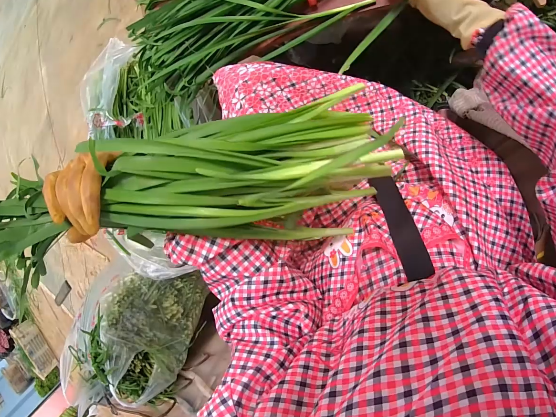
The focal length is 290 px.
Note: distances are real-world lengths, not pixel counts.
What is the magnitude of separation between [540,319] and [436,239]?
155mm

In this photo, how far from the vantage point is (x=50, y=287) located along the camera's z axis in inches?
70.82

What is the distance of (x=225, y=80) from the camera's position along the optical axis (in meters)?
0.40

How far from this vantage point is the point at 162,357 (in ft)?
2.24

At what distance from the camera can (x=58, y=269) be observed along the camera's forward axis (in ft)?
5.26

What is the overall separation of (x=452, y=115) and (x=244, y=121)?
522mm

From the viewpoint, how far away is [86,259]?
1397mm

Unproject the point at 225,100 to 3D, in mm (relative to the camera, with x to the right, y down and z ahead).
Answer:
(-77, -159, 404)

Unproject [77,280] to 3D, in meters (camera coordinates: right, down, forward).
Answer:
(-1.315, 0.425, 1.544)

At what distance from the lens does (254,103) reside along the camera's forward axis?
1.252ft

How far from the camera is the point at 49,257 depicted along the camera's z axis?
1634mm

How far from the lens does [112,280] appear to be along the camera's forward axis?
2.516ft

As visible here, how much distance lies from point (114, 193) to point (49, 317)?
2.93m

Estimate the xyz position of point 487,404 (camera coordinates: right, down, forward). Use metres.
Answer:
(0.093, 0.085, 0.083)

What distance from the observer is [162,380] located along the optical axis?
0.65m
